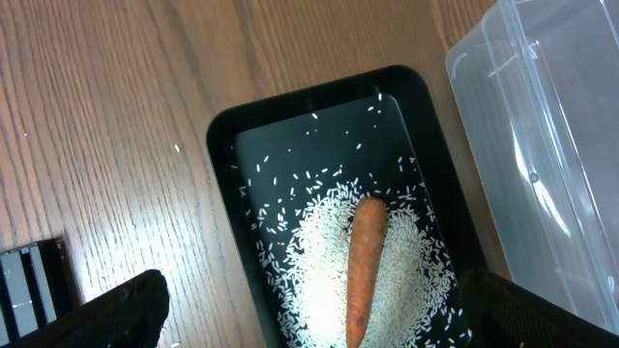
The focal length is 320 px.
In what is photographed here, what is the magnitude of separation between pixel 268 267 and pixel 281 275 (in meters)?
0.013

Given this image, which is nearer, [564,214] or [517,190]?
[564,214]

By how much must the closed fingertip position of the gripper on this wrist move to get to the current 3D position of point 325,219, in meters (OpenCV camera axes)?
(0.013, 0.006, 0.184)

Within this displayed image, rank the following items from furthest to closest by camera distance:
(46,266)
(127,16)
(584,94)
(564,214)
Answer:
(584,94)
(127,16)
(46,266)
(564,214)

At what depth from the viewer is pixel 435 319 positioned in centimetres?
28.5

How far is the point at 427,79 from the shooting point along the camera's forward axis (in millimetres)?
309

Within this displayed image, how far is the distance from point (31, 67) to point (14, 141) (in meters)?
0.065

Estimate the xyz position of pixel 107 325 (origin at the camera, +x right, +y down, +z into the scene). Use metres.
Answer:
(-0.045, 0.034, 0.069)

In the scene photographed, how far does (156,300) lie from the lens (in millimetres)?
90

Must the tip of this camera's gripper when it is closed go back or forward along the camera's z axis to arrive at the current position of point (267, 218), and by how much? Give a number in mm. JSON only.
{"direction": "forward", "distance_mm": 178}

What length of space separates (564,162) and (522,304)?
0.621 ft

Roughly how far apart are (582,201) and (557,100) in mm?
157

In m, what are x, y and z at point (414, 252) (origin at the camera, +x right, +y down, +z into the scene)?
(0.094, 0.072, 0.287)

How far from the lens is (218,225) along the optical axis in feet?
0.884

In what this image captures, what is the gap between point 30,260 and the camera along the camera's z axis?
0.766 ft

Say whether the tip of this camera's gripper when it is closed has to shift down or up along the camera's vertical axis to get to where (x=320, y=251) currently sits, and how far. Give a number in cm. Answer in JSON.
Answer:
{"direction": "down", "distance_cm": 3.4}

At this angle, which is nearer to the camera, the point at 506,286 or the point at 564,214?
the point at 506,286

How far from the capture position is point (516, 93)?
0.745ft

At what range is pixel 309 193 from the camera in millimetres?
280

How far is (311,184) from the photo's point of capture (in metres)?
0.281

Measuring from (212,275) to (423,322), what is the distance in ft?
0.630

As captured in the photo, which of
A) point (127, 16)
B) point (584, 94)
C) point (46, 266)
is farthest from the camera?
point (584, 94)

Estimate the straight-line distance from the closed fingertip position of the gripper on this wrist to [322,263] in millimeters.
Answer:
185

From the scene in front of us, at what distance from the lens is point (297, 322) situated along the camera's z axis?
268 millimetres

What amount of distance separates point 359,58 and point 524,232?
8.38 inches

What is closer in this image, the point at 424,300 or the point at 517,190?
the point at 517,190

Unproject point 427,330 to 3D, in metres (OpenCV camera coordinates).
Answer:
(0.105, 0.141, 0.283)
